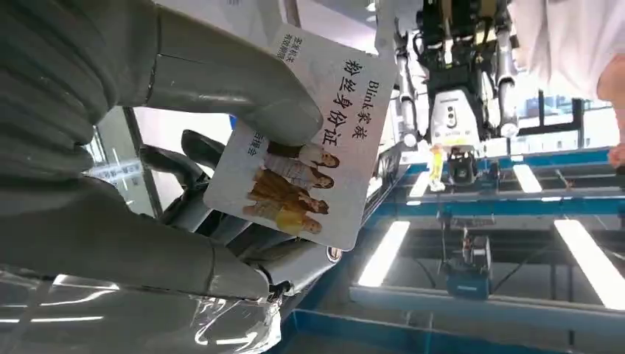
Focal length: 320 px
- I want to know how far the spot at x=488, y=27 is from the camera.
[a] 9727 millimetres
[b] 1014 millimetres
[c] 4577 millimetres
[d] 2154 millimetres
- [d]
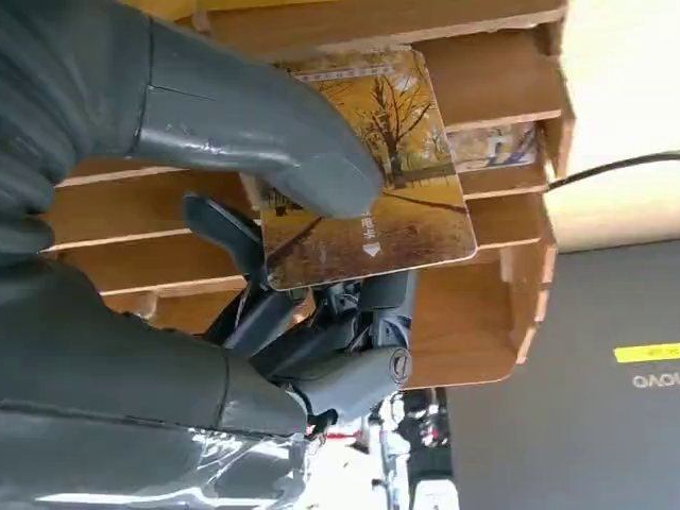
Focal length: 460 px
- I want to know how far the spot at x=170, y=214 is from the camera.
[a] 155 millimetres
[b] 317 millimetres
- [a]
